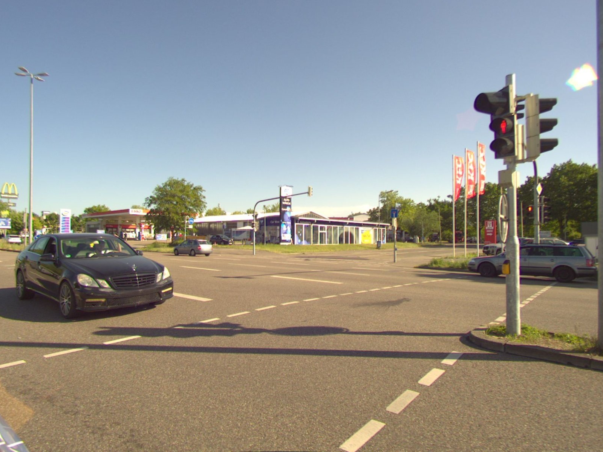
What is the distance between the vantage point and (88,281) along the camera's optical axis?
23.0 ft

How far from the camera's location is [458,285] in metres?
12.7

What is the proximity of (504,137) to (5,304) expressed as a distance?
32.0 ft

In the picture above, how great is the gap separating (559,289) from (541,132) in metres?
9.52

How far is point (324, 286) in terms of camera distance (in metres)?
11.2

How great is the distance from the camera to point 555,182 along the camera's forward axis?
7042cm

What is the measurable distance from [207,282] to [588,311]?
9.48 m

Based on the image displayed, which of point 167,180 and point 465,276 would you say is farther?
point 167,180

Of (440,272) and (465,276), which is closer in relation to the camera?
(465,276)

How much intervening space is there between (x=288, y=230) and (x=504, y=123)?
44.9 meters

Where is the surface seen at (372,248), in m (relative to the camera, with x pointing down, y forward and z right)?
(3.49, 60.04, 11.06)

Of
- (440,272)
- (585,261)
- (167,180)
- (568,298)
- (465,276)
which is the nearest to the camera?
(568,298)

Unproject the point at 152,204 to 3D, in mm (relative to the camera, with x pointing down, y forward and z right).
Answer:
(-2662, 46741, -18859)

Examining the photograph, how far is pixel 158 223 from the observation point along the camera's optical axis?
151ft

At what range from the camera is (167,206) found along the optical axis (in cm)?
4406

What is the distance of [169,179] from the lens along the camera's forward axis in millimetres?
44526

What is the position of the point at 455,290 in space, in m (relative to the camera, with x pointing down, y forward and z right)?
(1.77, 10.76, 4.28)

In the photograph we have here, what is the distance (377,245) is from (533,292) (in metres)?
48.0

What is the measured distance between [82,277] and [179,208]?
39285 millimetres

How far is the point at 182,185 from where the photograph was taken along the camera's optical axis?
47.5 metres

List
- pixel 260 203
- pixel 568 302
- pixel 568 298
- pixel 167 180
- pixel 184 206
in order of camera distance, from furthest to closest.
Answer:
pixel 184 206 → pixel 167 180 → pixel 260 203 → pixel 568 298 → pixel 568 302

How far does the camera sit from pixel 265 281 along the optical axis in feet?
41.1

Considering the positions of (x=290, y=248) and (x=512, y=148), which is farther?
(x=290, y=248)
